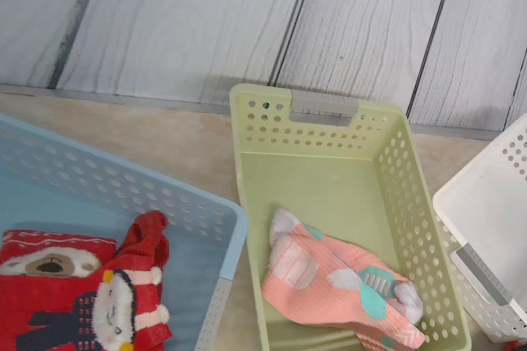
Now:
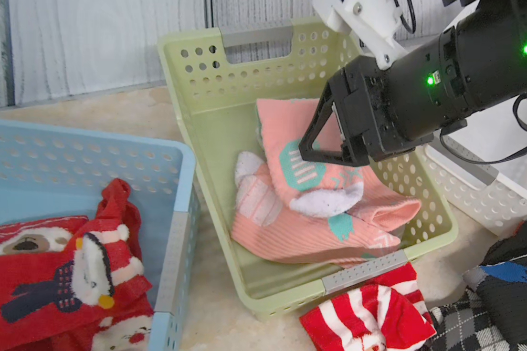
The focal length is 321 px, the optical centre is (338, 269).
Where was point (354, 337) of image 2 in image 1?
out of view
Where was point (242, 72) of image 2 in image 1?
[298, 130]
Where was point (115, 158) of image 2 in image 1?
[164, 197]
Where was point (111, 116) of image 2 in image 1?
[157, 131]
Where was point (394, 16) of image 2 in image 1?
moved
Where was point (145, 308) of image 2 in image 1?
out of view
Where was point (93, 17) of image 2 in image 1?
[167, 38]
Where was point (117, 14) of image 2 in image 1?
[192, 41]
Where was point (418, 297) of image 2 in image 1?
out of view
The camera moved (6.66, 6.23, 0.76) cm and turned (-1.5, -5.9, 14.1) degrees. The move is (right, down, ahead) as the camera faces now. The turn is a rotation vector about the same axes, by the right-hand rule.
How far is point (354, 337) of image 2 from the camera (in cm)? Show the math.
Match in image 1: out of view, so can't triangulate
Depth ≈ 31.0 cm
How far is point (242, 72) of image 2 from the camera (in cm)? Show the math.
Match in image 1: (298, 130)
Lens distortion: small, but non-square pixels can throw off triangulation
Depth ≈ 37.4 cm
